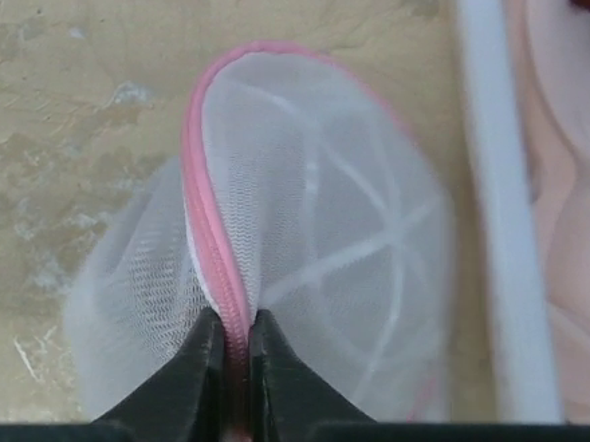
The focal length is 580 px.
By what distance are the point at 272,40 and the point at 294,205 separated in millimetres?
166

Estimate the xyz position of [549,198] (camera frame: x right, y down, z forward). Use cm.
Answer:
(11.6, -1.0, 27.9)

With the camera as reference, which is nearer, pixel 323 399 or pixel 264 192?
pixel 323 399

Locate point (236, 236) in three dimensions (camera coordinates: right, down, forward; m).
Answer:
(-0.015, 0.004, 0.143)

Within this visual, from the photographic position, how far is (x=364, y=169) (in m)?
0.192

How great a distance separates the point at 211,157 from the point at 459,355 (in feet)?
0.557

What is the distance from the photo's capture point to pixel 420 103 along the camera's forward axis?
30.8 cm

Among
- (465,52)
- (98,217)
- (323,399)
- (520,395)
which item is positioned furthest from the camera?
(98,217)

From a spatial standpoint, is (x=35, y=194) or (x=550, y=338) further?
(x=35, y=194)

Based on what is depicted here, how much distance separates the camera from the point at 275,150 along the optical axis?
0.566 feet

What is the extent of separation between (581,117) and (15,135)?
268 mm

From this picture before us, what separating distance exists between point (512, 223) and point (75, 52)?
0.232 m

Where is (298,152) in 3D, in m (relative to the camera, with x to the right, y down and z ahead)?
(0.001, -0.020, 0.178)

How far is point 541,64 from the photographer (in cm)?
27.0

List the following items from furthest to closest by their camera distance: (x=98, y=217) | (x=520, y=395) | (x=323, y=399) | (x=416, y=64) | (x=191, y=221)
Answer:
(x=416, y=64)
(x=98, y=217)
(x=520, y=395)
(x=191, y=221)
(x=323, y=399)

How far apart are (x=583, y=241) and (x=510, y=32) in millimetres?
99

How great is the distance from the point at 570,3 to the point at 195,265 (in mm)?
232

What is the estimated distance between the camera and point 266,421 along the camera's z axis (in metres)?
0.078

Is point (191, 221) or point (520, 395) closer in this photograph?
point (191, 221)

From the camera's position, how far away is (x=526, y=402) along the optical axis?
16.5 centimetres

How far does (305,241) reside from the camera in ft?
0.536

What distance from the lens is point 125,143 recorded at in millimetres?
286

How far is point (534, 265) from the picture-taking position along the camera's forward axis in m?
0.175
